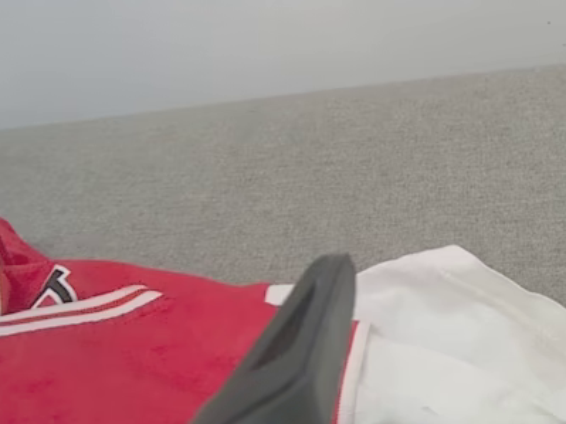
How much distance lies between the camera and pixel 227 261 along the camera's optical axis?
35.1cm

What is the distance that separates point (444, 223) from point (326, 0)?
345 mm

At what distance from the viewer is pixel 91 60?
2.279 ft

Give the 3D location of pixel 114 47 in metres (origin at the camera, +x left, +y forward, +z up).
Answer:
(0.147, 0.681, 0.149)

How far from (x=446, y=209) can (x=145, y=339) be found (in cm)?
14.3

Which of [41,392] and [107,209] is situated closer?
[41,392]

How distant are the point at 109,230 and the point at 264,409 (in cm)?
33.1

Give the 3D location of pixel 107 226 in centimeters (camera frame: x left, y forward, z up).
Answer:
(8.9, 40.8, -0.7)

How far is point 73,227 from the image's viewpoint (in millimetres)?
420

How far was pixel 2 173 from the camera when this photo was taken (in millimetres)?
505

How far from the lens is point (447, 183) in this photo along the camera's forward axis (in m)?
0.346

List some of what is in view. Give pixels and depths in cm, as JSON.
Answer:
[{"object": "garment", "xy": [3, 397], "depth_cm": 26.3}]

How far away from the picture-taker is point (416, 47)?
2.042ft

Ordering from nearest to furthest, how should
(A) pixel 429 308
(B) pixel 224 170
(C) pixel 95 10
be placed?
(A) pixel 429 308, (B) pixel 224 170, (C) pixel 95 10

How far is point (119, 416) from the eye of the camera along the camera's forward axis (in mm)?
254

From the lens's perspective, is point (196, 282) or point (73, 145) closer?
point (196, 282)

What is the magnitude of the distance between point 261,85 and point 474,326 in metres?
0.468

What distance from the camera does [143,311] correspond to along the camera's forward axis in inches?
11.33
